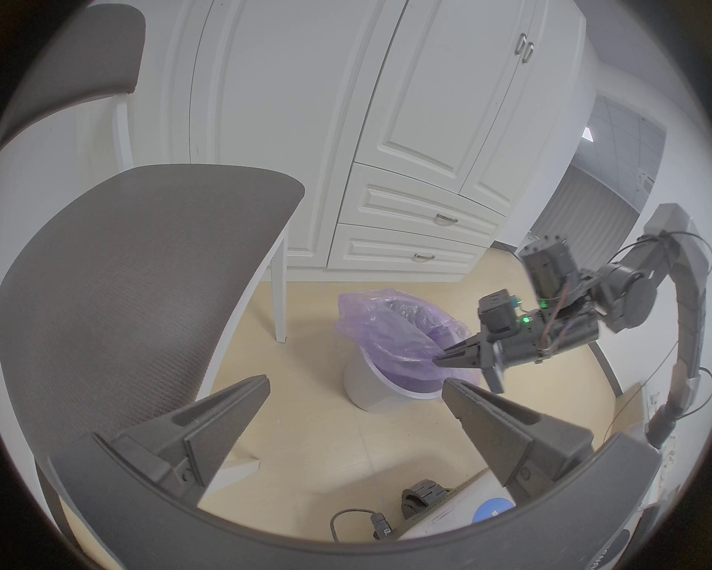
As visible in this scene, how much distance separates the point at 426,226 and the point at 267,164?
1.792 feet

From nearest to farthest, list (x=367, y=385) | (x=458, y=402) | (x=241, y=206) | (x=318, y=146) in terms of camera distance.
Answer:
1. (x=458, y=402)
2. (x=241, y=206)
3. (x=367, y=385)
4. (x=318, y=146)

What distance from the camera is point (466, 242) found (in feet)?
2.58

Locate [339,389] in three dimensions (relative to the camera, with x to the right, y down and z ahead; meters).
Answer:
(-0.041, 0.278, 0.475)

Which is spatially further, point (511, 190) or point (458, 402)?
point (511, 190)

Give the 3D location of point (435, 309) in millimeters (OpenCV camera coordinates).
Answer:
(190, 55, 434)

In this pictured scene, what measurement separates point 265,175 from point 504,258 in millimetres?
2295

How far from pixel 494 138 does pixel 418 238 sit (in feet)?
1.49

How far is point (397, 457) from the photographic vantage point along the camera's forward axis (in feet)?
1.23

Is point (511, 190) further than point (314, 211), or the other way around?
point (511, 190)

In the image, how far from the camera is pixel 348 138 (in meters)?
0.39

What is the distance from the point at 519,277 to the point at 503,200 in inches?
52.04

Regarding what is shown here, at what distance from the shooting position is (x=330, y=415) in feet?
1.38

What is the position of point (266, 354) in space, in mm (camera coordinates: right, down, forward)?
(-246, 189, 487)

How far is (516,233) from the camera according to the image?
1753mm

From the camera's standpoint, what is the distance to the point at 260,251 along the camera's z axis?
136mm

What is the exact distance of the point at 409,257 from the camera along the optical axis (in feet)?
2.50

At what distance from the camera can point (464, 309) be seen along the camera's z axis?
87.7cm

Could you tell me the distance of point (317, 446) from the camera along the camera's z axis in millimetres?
358

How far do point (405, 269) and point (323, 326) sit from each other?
42.6cm

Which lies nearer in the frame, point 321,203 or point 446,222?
point 321,203

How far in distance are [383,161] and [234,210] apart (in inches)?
17.65

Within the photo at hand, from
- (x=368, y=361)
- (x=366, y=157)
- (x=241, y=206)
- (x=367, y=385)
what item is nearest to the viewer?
(x=241, y=206)
